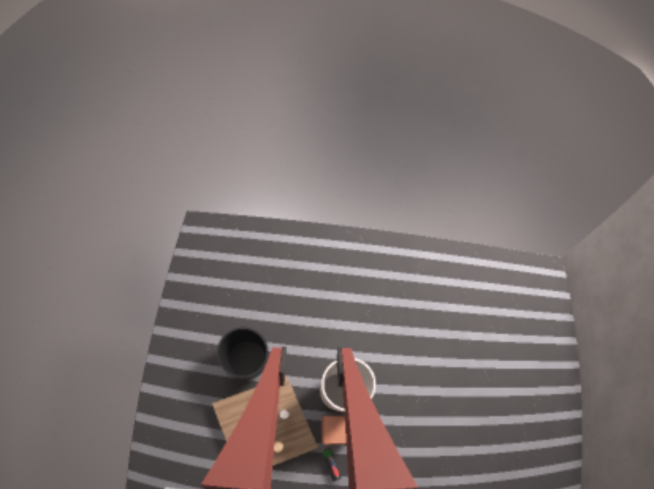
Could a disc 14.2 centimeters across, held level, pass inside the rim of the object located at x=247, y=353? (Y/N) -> N
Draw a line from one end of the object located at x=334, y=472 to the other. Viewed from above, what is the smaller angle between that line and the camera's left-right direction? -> Around 70 degrees
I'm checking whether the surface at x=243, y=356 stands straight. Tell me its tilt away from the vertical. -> Around 90 degrees
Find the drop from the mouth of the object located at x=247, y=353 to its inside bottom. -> Around 5.5 centimeters
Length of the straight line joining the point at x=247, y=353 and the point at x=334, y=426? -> Around 17.9 centimeters
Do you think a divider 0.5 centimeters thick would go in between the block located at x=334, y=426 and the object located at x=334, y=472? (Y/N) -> Y
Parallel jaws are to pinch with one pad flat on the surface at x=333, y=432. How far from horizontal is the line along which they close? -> Around 90 degrees
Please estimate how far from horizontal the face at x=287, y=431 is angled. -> Around 0 degrees
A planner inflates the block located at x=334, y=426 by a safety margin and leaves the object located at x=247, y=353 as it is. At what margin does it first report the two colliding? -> Around 11.0 centimeters
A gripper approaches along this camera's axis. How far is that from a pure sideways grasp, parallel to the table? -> Around 60 degrees
